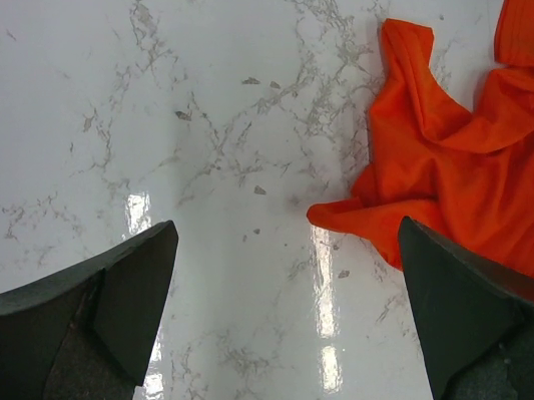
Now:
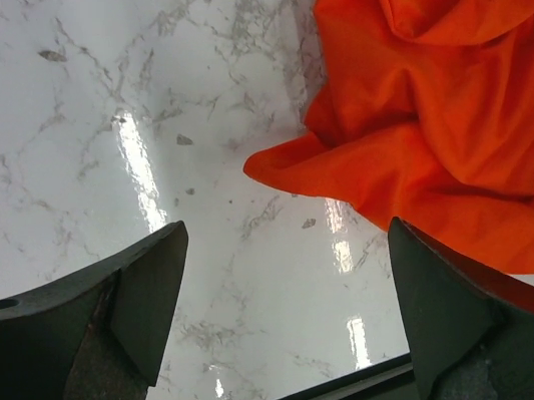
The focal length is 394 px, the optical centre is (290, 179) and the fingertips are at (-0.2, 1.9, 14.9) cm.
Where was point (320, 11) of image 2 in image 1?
[373, 113]
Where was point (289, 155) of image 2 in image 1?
[341, 209]
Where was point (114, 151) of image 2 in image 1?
[207, 190]
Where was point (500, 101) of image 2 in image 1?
[499, 197]
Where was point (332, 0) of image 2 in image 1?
[381, 107]
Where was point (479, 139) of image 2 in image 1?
[483, 222]
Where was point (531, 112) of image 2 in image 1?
[523, 209]
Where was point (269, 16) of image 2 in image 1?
[334, 112]
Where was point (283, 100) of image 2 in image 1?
[336, 173]
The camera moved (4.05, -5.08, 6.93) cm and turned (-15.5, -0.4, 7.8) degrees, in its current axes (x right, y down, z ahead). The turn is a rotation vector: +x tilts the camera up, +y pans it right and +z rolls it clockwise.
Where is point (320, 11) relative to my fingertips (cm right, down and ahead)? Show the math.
In image 1: (373, 113)
Lens distortion: small
Corrected for the turn = (373, 113) rotated by (15.5, 0.4, -7.8) degrees = (365, -17)
Disparity in x = 365 − 320 = 45 px
Pixels from centre = 365 − 290 = 75 px
Depth = (focal length × move right − pixels from centre × move ahead) / disparity = (394 × 4.05 − 75 × 6.93) / 45 = (1595.7 − 519.75) / 45 = 1075.95 / 45 = 23.9 cm
Right of the camera = (x − centre x) × depth / focal length = (320 − 290) × 23.9 / 394 = 1.8 cm
Down from the camera = (y − centre y) × depth / focal length = (11 − 179) × 23.9 / 394 = -10.2 cm
Offset = (right, down, depth) − fingertips = (1.8, -10.2, 23.9) − (-0.2, 1.9, 14.9) = (2.0, -12.1, 9.0) cm
Between the fingers? no
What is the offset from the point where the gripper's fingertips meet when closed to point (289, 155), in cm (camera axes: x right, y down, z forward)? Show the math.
In image 1: (341, 209)
Lens distortion: small
Corrected for the turn = (341, 209) rotated by (15.5, 0.4, -7.8) degrees = (341, 94)
Disparity in y = 94 − 155 = -61 px
Pixels from centre = 94 − 179 = -85 px
Depth = (focal length × move down − pixels from centre × move ahead) / disparity = (394 × (-5.08) − (-85) × 6.93) / (-61) = (-2001.52 − (-589.05)) / (-61) = -1412.47 / (-61) = 23.2 cm
Right of the camera = (x − centre x) × depth / focal length = (289 − 290) × 23.2 / 394 = -0.1 cm
Down from the camera = (y − centre y) × depth / focal length = (155 − 179) × 23.2 / 394 = -1.4 cm
Offset = (right, down, depth) − fingertips = (-0.1, -1.4, 23.2) − (-0.2, 1.9, 14.9) = (0.1, -3.3, 8.3) cm
Between the fingers? no
